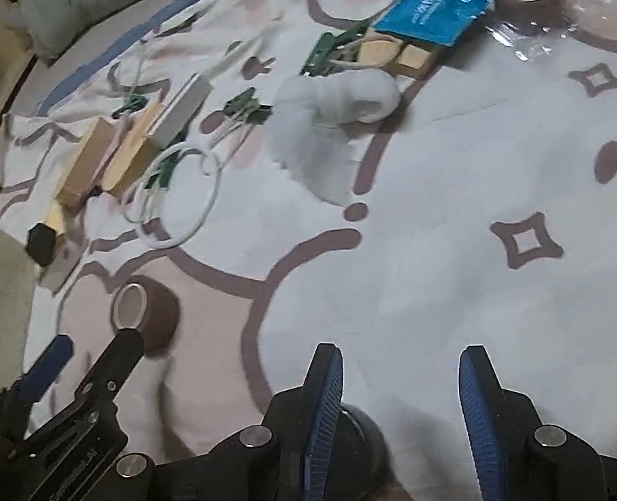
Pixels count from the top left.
What depth would a depth sensor at the camera report for the black round tin at x=361, y=453? No need to be exact. Spell it out.
=> Fifteen centimetres
Which sits in front relative to the camera, pixel x=379, y=232 or the printed sheet at x=569, y=300?
=> The printed sheet at x=569, y=300
Estimate the distance between the camera and pixel x=139, y=331. No need to be exact. Spell it out.
=> Twenty-three centimetres
Pixel x=598, y=252 closer than 36 centimetres to the lens?
=> Yes
Out of pixel x=186, y=480 and pixel x=315, y=234, which is closer in?
=> Pixel x=186, y=480
Range to pixel x=143, y=79? No need to be exact. Spell it out.
=> Thirty-nine centimetres
Please report the distance between the lens and pixel x=312, y=398. No need to be exact. Spell it out.
=> Nine centimetres
